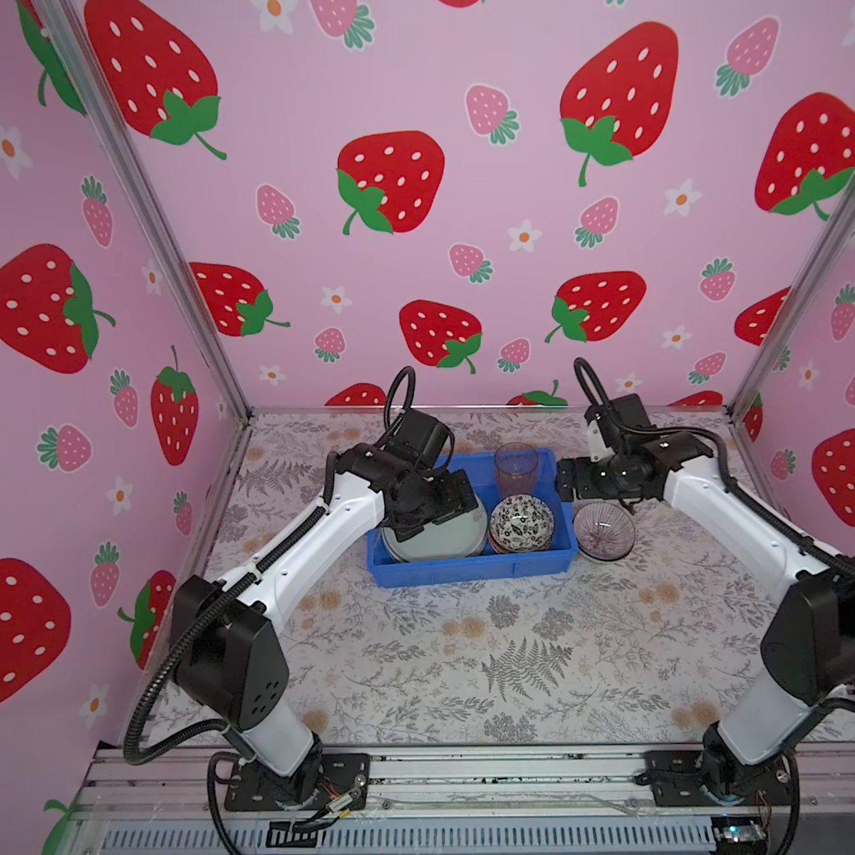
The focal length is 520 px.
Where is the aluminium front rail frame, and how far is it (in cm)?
(129, 801), 74.4 cm
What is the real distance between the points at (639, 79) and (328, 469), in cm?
73.4
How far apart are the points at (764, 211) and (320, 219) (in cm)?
78.9
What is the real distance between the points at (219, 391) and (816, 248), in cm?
125.2
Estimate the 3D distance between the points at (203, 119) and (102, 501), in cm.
61.5
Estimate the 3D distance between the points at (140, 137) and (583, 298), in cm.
80.8
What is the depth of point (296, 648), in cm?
88.8
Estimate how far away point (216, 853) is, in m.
0.71
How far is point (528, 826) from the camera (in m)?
0.72
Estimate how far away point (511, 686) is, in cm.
84.7
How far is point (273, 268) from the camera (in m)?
1.00
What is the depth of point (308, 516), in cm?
51.9
